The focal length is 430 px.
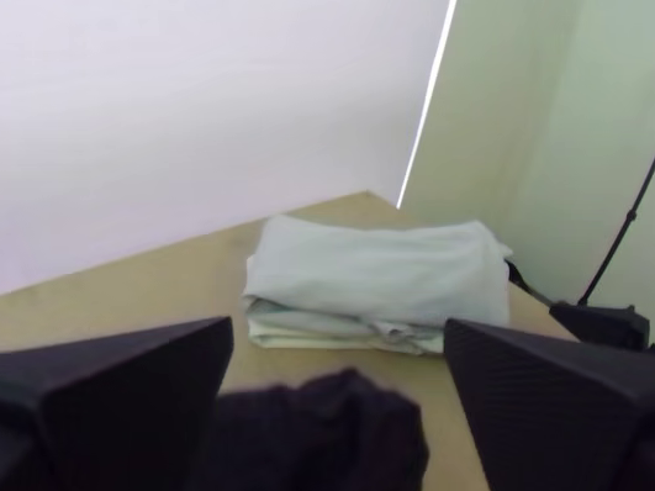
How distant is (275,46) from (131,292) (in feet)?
1.453

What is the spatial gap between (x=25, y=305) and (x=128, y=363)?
479mm

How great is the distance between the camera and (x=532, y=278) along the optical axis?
1.926 m

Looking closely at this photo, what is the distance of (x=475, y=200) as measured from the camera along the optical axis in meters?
1.498

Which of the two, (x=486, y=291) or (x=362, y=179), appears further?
(x=362, y=179)

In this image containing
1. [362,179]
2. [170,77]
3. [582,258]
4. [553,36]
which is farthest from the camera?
[582,258]

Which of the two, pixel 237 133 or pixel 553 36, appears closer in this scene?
pixel 237 133

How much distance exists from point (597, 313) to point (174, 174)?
60.7 centimetres

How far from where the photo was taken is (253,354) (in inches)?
17.36

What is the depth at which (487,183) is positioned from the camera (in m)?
1.502

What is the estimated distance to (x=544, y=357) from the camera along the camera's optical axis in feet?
0.218

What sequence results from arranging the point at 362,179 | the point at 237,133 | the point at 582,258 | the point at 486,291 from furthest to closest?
the point at 582,258 → the point at 362,179 → the point at 237,133 → the point at 486,291

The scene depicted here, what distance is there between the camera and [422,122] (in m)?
1.025

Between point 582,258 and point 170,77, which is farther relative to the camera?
point 582,258

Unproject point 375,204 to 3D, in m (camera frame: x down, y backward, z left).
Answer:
(-0.074, -0.758, -0.086)

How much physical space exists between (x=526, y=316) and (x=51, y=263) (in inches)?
28.07

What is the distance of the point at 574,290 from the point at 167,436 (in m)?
2.090

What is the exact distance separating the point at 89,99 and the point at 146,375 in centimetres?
54.9

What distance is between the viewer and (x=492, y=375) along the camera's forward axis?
0.274 ft

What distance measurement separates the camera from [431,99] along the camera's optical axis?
99.7cm

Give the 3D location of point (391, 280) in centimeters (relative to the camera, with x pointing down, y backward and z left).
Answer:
(3.8, -45.3, -6.9)

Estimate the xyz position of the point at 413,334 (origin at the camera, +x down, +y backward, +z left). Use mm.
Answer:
(97, -447, -93)

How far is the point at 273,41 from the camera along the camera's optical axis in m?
0.628
